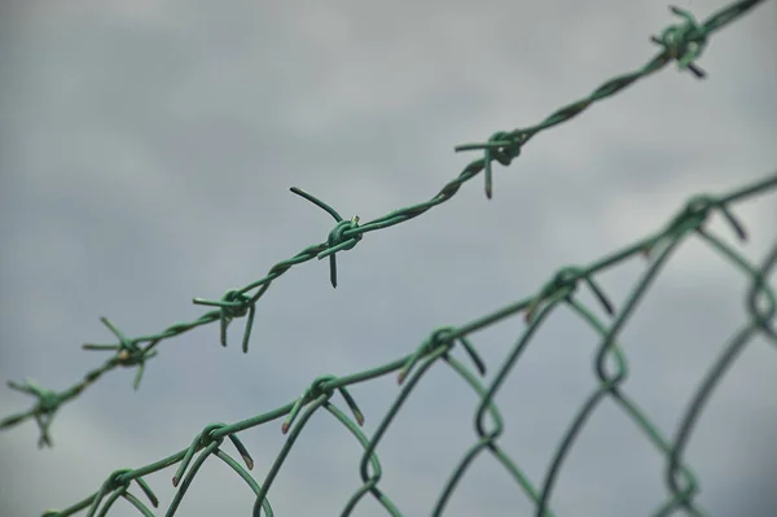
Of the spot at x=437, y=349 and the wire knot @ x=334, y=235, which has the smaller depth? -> The spot at x=437, y=349.
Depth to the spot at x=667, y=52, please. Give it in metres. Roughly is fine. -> Around 0.47 m.
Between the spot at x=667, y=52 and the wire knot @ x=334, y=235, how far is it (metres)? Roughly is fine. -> Around 0.16 m.
